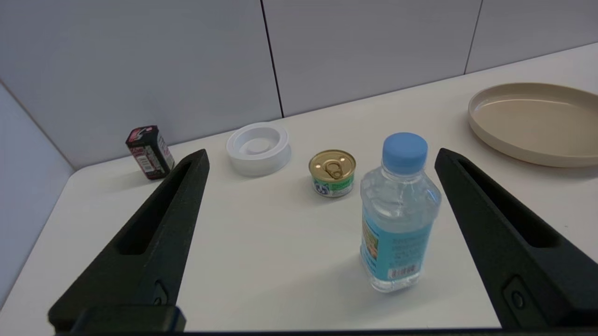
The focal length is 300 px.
Question: In the image, is the bottle up or down from the plate @ column 532, row 118?
Answer: down

Question: To bring the plate @ column 532, row 118 to the bottle, is the motion to the right or to the left in the image?
Answer: left

Question: Depth from the camera, the plate @ column 532, row 118 as reference: is the bottle closer or farther?
Answer: closer

Question: Check this for me: is the bottle narrower than 4.1cm? Return a boolean.
Answer: false

